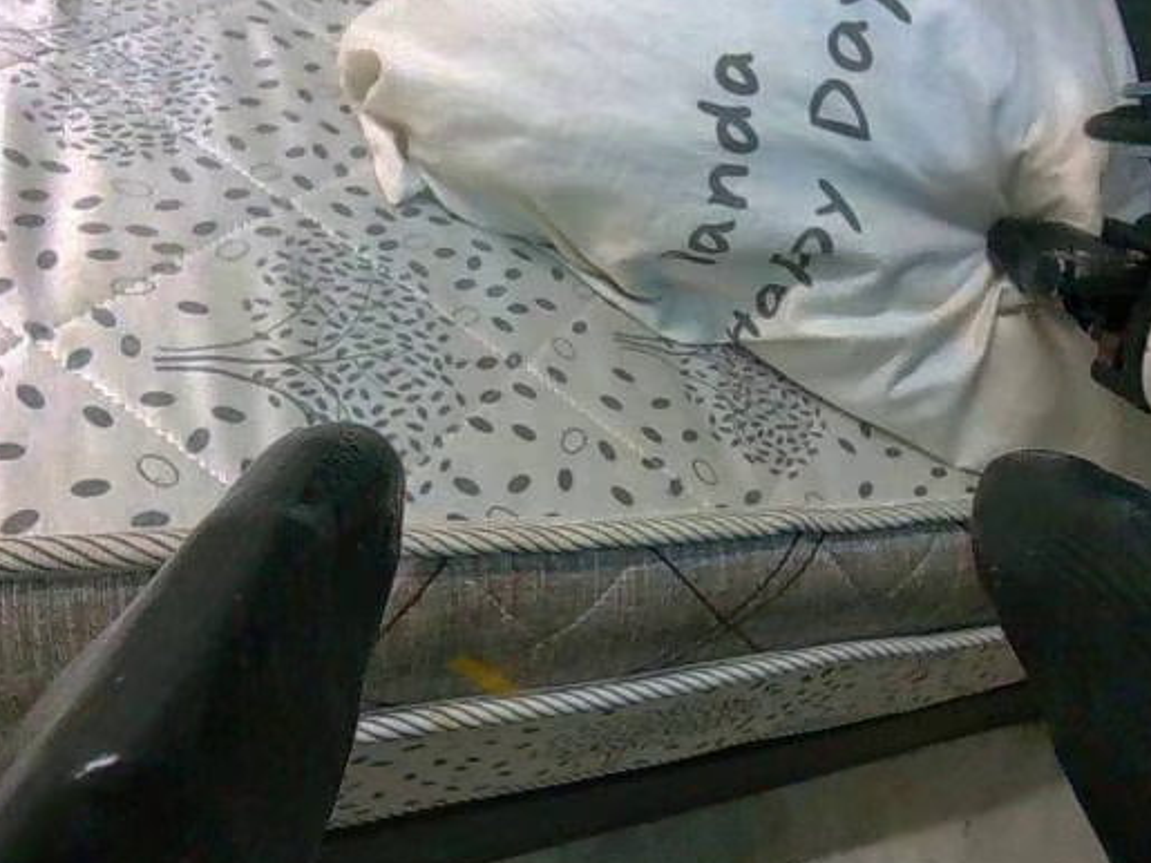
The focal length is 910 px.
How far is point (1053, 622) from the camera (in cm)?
8.3
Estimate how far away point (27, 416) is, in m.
0.232
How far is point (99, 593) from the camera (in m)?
0.220
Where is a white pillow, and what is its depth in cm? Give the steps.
Pixel: (767, 108)
Edges: (383, 187), (1100, 187)
Size in the image = 1100 - 383 = 717 px
True size ≈ 25.3 cm
Distance from the camera = focal length × true size / size in the image = 910 × 25.3 / 717 = 32.1 cm
